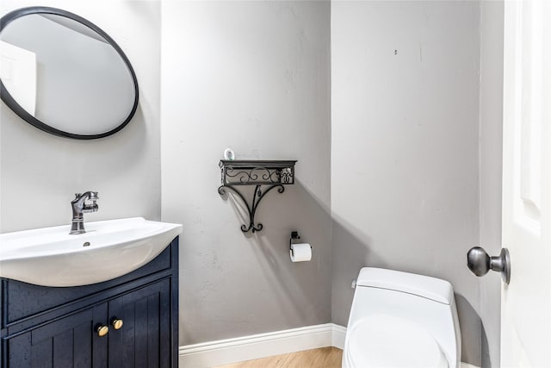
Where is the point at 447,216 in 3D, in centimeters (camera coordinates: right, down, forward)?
(90, 17, 140)

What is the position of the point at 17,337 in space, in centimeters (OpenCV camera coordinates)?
(-71, 42, 73)

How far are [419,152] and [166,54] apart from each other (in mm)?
1460

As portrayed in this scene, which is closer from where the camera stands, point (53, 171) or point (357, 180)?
point (53, 171)

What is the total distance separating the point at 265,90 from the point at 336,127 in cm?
49

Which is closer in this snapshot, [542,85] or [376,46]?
[542,85]

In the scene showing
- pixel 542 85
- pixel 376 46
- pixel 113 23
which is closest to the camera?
pixel 542 85

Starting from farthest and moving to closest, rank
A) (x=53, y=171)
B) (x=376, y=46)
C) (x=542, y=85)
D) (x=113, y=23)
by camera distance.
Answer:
1. (x=376, y=46)
2. (x=113, y=23)
3. (x=53, y=171)
4. (x=542, y=85)

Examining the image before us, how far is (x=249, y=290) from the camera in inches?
61.4

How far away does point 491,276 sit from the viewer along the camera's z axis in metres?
1.13

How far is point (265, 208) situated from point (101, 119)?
0.92 metres

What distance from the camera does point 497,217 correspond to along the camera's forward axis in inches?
42.1

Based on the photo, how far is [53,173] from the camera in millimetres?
1075

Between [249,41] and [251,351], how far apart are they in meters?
1.80

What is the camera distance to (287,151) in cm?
161

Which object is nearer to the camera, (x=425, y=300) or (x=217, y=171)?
(x=425, y=300)

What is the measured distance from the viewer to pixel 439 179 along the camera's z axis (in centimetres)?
141

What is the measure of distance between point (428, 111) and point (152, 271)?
155cm

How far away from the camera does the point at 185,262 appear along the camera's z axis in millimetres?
1458

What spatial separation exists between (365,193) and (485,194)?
0.56 m

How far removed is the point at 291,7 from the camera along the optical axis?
63.4 inches

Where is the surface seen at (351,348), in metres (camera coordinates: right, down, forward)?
(0.30, 0.66, 1.07)

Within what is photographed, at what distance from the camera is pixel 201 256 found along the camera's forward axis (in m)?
1.48
